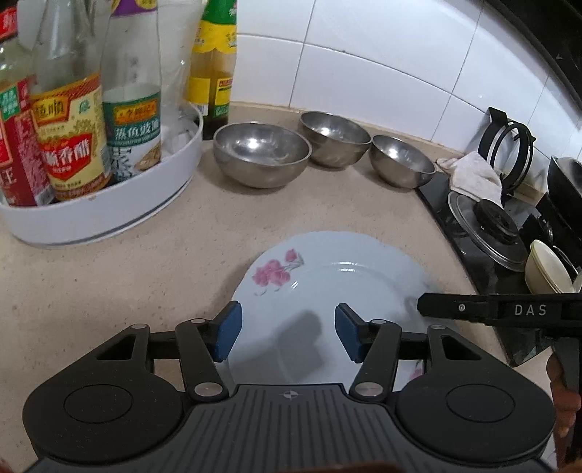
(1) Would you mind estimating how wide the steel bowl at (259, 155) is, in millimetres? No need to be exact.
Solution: 103
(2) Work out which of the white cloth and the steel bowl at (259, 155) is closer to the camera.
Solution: steel bowl
